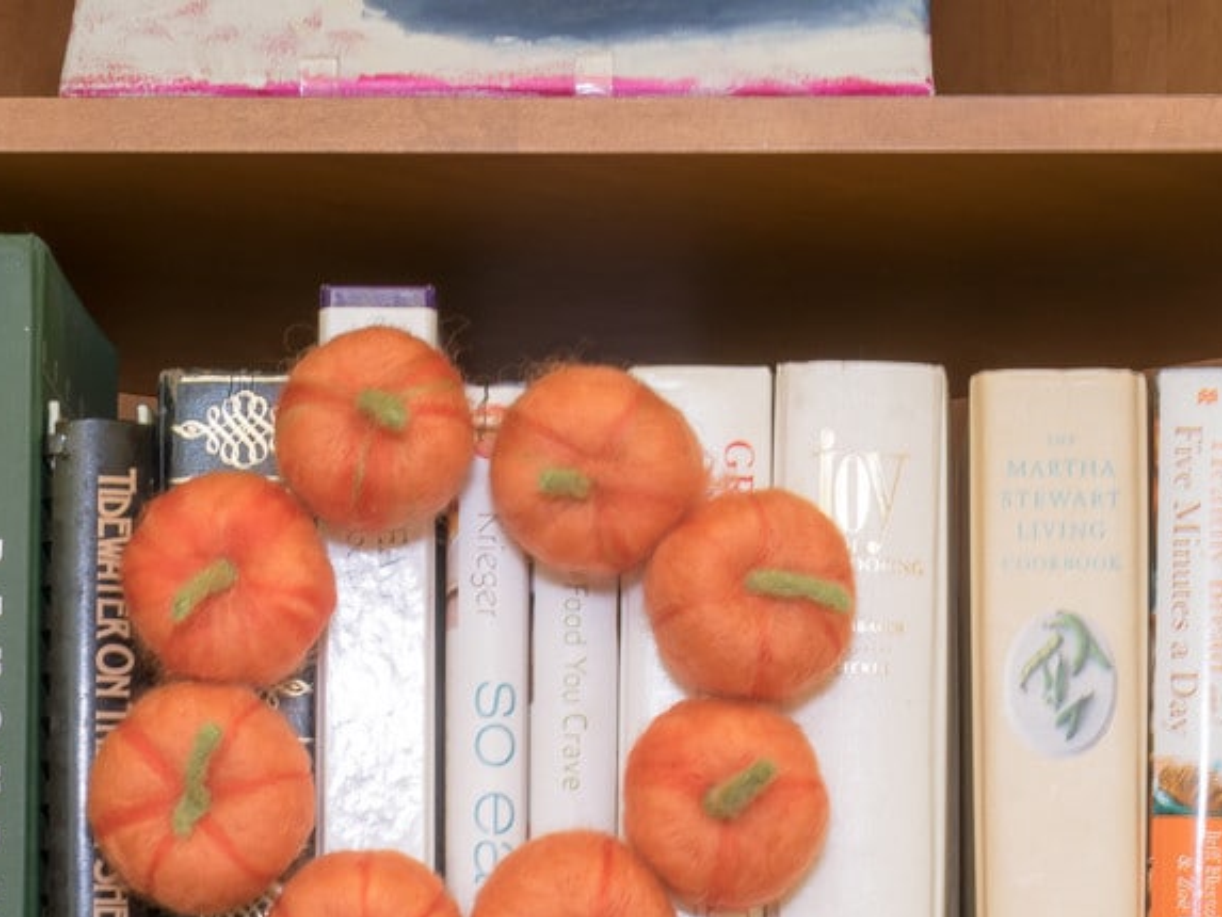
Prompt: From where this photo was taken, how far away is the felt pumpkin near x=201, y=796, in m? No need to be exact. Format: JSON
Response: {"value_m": 0.91}

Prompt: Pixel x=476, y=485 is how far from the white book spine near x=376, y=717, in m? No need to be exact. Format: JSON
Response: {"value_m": 0.09}

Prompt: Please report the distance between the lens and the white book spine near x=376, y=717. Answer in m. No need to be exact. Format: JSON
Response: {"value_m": 0.96}

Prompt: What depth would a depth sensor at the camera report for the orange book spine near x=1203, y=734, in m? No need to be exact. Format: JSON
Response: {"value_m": 0.96}

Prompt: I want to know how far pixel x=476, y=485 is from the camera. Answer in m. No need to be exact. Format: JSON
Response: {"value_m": 0.98}

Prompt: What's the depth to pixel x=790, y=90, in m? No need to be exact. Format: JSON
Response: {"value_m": 0.99}

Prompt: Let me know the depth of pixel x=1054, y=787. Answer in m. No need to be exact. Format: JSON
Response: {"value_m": 0.96}

